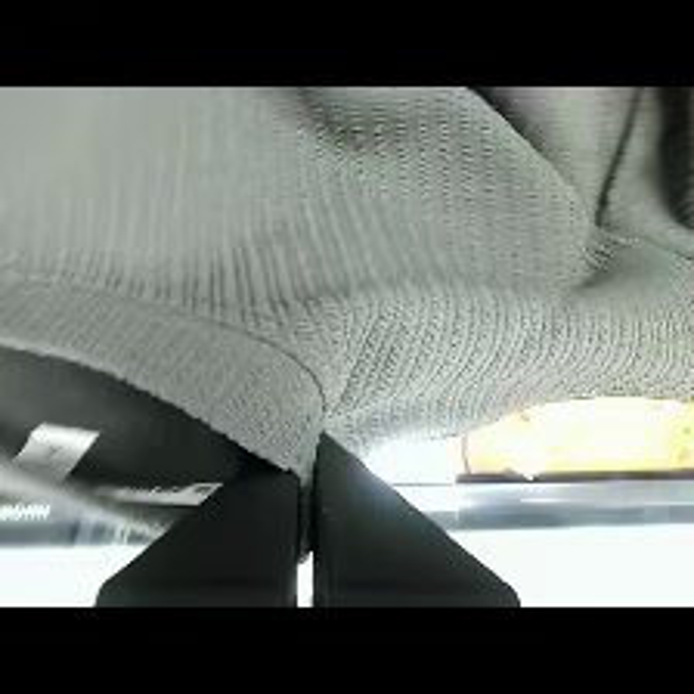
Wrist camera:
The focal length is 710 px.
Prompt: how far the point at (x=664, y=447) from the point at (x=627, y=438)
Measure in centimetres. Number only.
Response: 1.6

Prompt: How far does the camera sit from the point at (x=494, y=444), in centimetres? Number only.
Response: 28.6

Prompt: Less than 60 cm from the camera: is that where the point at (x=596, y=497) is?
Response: yes

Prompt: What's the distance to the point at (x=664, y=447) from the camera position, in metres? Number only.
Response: 0.288

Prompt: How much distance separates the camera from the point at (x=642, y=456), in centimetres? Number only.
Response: 29.0

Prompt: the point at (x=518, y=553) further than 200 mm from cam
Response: yes

